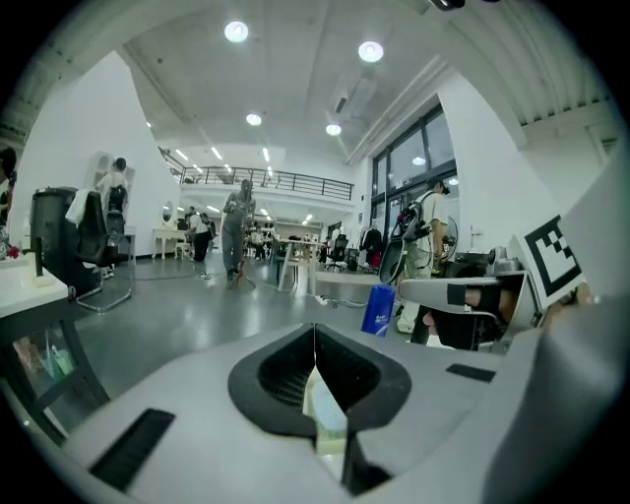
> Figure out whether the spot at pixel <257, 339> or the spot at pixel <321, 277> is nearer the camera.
The spot at pixel <257, 339>.
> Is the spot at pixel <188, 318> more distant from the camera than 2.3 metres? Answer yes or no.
No.
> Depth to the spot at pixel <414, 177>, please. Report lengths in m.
Roughly 3.49 metres.
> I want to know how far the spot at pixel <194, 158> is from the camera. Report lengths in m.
Roughly 4.60 metres.
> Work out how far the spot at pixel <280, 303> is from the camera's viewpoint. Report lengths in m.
Roughly 1.84 metres.
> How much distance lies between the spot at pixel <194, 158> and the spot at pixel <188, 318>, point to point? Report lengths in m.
Roughly 6.93 metres.
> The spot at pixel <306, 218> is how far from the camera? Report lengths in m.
Roughly 6.43 metres.
